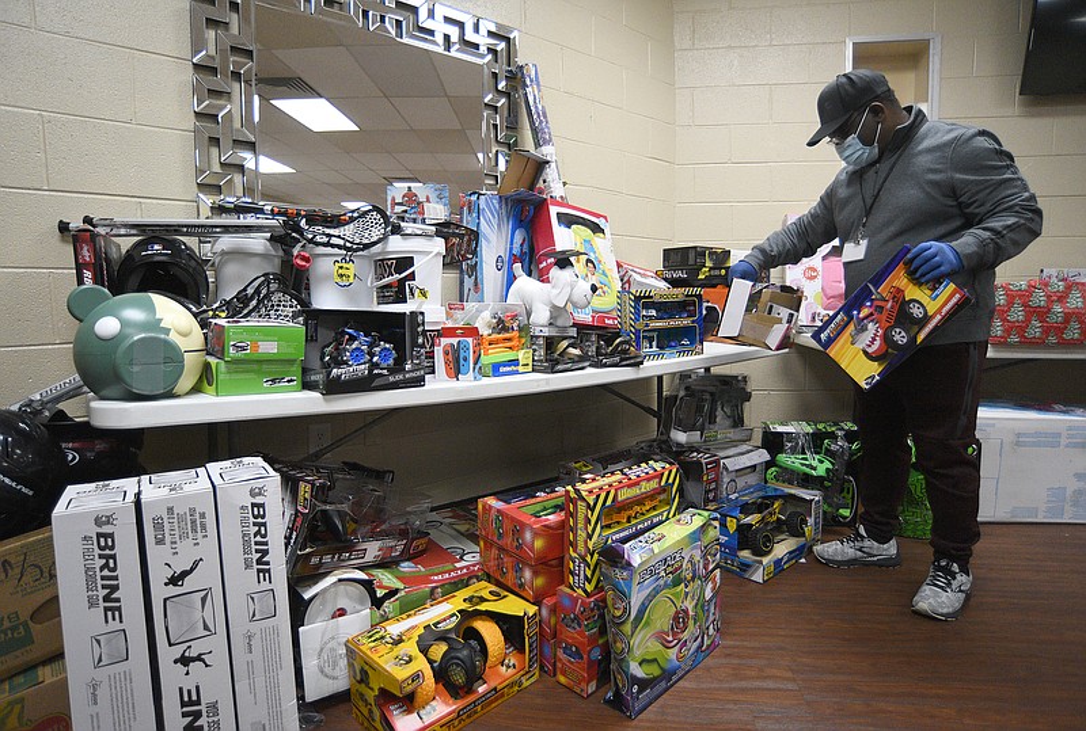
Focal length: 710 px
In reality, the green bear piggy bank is 0.30 metres wide.
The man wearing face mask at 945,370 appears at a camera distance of 2.10 metres.
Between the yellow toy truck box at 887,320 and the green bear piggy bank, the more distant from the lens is the yellow toy truck box.
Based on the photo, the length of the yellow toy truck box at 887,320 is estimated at 0.41 metres.
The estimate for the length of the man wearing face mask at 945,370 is 1.65 metres.
